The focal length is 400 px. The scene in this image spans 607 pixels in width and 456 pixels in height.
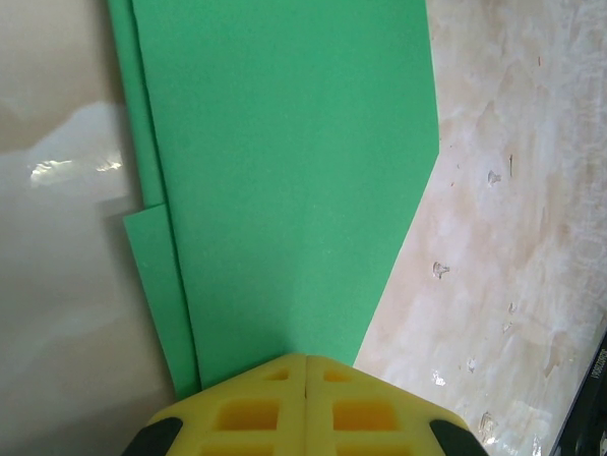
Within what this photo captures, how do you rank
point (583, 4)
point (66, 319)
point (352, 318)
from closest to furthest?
point (66, 319), point (352, 318), point (583, 4)

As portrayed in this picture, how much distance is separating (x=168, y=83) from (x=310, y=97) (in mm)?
33

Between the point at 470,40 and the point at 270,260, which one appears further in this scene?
the point at 470,40

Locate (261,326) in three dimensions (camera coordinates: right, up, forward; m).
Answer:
(-0.009, -0.021, 0.085)

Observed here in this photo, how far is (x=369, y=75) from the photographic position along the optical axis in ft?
0.34

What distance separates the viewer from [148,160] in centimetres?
6.6

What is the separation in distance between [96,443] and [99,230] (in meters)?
0.04

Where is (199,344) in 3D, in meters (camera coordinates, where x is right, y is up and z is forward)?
(-0.020, -0.022, 0.076)

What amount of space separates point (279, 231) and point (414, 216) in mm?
57

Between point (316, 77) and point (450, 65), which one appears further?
point (450, 65)

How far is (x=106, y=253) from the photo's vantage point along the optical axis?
6.4 cm

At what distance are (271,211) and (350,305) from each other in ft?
0.12

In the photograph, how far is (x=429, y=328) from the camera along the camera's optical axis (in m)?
0.14

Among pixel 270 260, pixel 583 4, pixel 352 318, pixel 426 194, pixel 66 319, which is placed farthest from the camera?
pixel 583 4

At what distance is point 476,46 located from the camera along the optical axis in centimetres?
14.5

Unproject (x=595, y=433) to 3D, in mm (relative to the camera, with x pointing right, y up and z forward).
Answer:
(233, -164, 316)

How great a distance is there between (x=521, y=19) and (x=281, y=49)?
0.14 meters

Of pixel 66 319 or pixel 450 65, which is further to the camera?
pixel 450 65

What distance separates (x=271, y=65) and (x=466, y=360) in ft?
0.46

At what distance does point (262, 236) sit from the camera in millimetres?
84

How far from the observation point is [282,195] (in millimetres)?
86

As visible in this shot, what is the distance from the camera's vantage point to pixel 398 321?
125 mm

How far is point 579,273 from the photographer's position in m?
0.29
